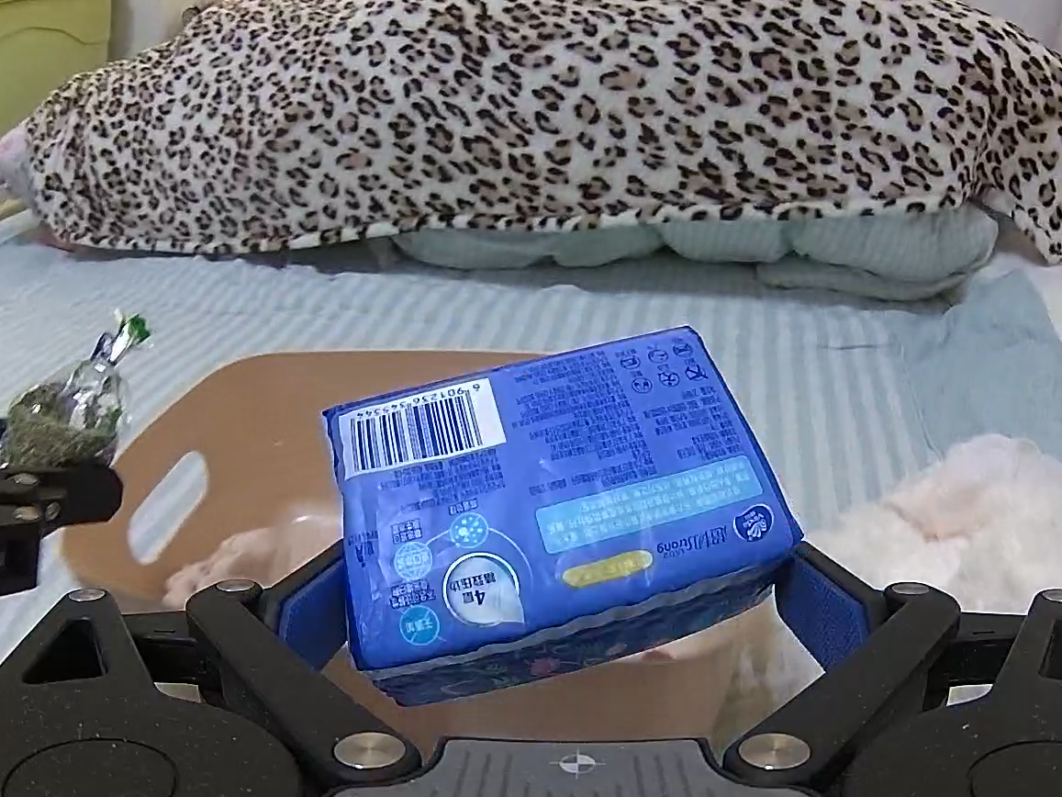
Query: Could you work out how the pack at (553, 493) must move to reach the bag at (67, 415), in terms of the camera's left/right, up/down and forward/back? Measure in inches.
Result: left 6.2, then up 0.4, then forward 2.0
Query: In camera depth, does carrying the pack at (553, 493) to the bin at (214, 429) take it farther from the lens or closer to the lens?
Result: farther
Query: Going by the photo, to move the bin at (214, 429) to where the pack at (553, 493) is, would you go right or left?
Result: right
